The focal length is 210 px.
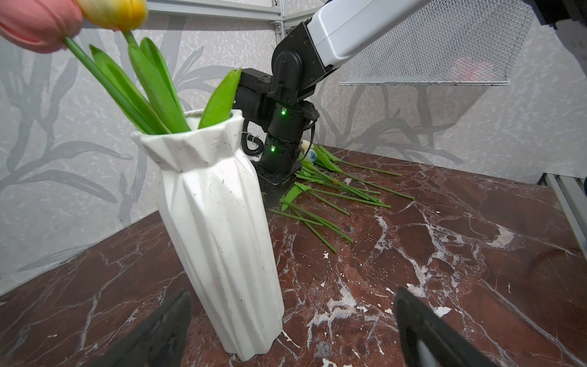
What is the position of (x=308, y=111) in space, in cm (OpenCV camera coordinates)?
(2.3, -9.8, 30.1)

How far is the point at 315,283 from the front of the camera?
0.990 ft

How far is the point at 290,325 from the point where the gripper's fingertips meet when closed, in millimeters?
201

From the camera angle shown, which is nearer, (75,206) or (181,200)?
(181,200)

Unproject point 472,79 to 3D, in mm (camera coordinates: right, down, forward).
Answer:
(354, -190, 404)

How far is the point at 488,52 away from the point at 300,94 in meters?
0.41

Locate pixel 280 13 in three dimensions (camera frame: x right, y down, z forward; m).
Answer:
(-0.039, -0.512, 0.665)

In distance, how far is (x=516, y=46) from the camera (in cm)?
38.1

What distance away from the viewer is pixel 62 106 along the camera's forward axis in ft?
1.21

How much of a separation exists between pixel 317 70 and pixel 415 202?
0.34m

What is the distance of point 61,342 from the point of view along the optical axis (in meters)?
0.27

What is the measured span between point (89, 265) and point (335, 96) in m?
0.74

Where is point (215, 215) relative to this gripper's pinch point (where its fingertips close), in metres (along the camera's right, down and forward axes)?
(-0.053, -0.030, 0.048)

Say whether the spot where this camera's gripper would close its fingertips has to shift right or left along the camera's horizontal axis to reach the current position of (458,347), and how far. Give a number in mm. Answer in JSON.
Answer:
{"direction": "right", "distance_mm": 50}

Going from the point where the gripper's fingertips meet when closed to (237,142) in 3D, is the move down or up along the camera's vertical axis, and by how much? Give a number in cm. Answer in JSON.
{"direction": "up", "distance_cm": 7.8}

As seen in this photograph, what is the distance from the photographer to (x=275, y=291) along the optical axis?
219 millimetres

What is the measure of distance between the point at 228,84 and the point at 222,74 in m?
0.54

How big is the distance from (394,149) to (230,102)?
63.7 cm

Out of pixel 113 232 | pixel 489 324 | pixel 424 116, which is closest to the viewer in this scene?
pixel 489 324

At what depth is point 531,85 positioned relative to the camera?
43.5cm

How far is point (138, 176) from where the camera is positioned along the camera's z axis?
1.592 feet

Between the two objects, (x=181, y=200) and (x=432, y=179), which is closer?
(x=181, y=200)

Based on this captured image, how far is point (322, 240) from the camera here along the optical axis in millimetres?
366

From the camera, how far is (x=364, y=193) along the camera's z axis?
46.8 cm

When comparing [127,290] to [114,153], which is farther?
[114,153]

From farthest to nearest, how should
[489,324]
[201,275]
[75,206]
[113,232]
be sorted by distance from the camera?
[113,232] → [75,206] → [489,324] → [201,275]

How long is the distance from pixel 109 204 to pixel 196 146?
1.580 ft
